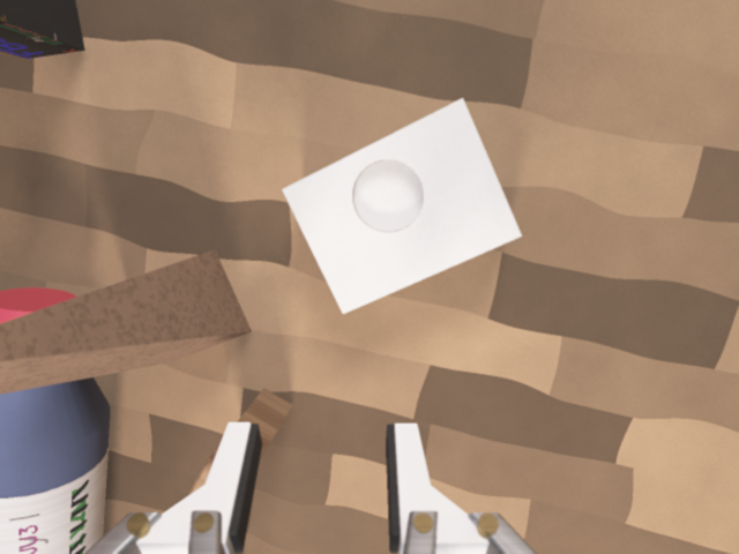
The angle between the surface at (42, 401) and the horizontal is 54°.
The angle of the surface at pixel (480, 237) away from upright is 90°.
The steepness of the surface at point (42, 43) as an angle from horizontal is 90°.
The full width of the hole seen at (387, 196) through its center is 2.5 centimeters.
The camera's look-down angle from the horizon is 76°.
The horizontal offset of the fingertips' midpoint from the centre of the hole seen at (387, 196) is 6.6 centimeters.
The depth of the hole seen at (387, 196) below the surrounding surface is 0.5 centimeters.
